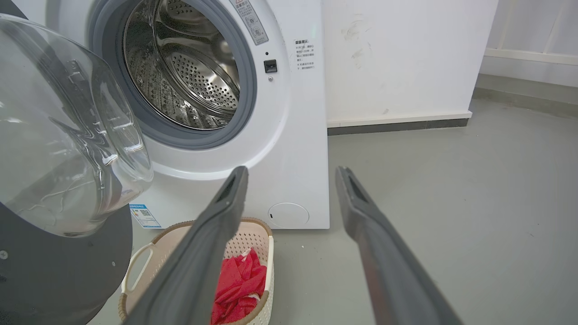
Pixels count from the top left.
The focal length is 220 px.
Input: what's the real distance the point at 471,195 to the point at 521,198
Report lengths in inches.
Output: ~5.7 inches
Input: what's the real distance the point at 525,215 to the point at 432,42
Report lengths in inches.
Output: ~27.0 inches
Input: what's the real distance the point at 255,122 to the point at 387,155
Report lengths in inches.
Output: ~26.9 inches
